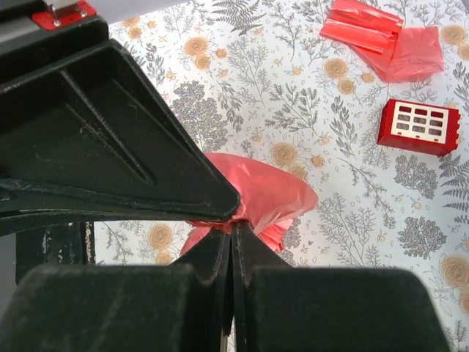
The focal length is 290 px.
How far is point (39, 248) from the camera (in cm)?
48.6
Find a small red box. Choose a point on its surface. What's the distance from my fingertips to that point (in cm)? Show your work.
Where the fingertips would meet: at (232, 216), depth ≈ 14.9 cm
Small red box: at (412, 126), depth ≈ 41.6 cm
Forward = object depth − fingertip depth = 41.6 − 14.9 = 26.7 cm
Right of the fingertips ≈ 26.1 cm
Down from the fingertips ≈ -9.6 cm
Straight-line distance = √(forward² + right² + down²) = √(26.7² + 26.1² + (-9.6)²) = 38.6 cm
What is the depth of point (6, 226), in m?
0.103
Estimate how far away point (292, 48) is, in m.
0.521
